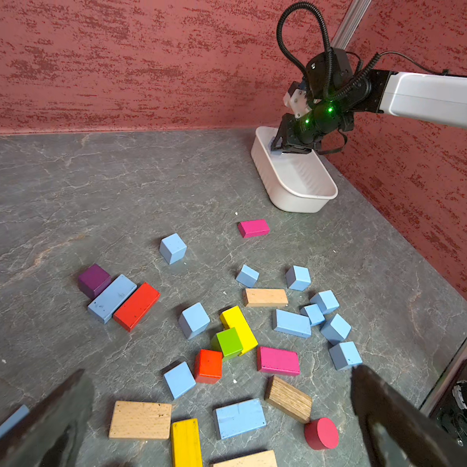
If a wiper moved rightward across the whole photo, which would it pass later, the long blue block at column 291, row 323 or the purple block at column 93, row 279?

The long blue block.

Which side of the frame, left or right, would you cut away to lose the red block at column 143, row 299 while keeping the long blue block at column 291, row 323?

Left.

For someone facing the lens head-on, which arm, right or left, would have to reach across their body to touch the red block at column 143, row 299?

Left.

Pushing the purple block at column 93, row 279 leftward: does that bring it nearer the image centre?

No.

